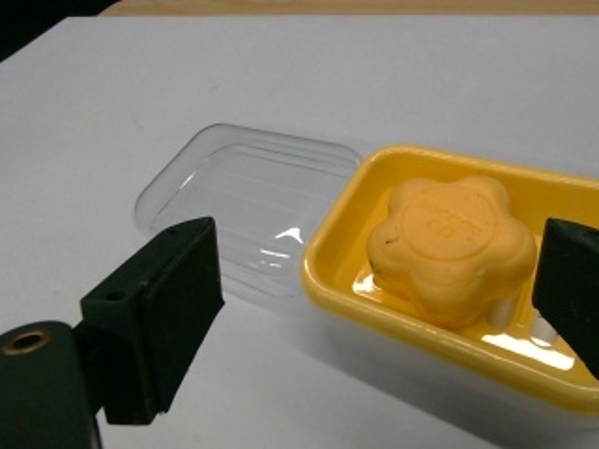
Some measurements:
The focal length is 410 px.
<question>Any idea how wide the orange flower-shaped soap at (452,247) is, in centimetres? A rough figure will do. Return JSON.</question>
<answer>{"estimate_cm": 6}</answer>
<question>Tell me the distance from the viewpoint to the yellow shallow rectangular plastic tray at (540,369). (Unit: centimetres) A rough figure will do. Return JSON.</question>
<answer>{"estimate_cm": 13}</answer>
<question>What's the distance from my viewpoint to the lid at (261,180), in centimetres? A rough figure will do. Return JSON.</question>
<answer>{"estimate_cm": 27}</answer>
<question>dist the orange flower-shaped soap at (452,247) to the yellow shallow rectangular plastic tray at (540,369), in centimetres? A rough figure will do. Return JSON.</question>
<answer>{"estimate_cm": 5}</answer>
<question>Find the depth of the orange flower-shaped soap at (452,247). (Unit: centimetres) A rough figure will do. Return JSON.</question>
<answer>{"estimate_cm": 15}</answer>
